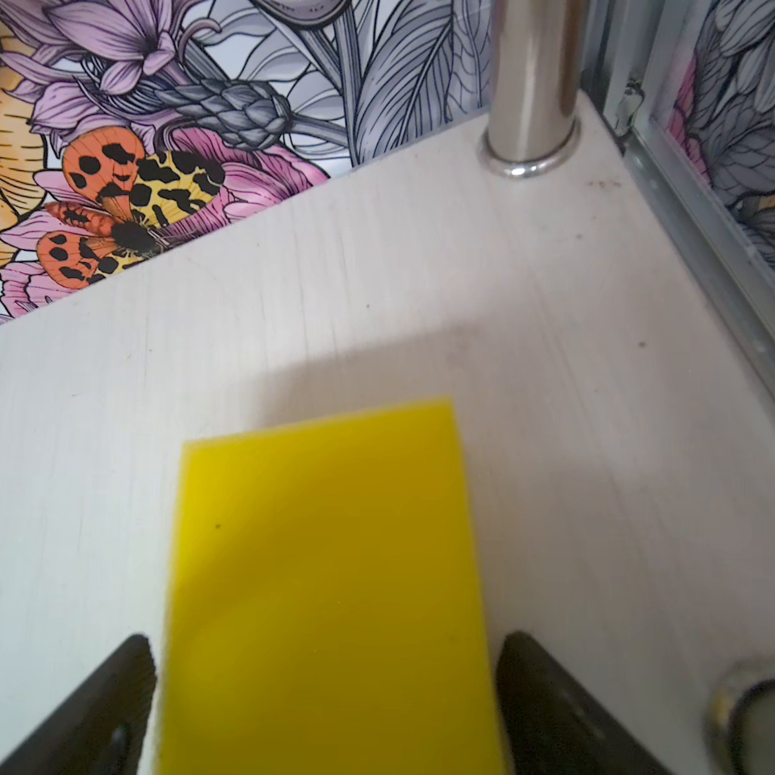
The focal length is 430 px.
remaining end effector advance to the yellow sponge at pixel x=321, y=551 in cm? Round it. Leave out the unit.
1

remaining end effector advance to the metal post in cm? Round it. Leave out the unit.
9

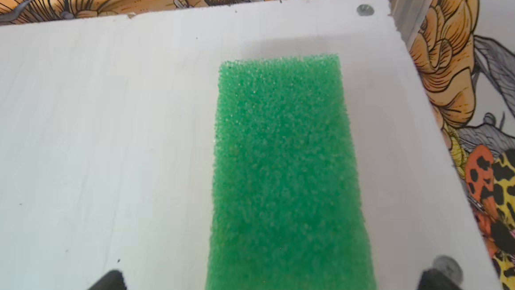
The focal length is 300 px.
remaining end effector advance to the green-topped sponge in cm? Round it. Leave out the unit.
4

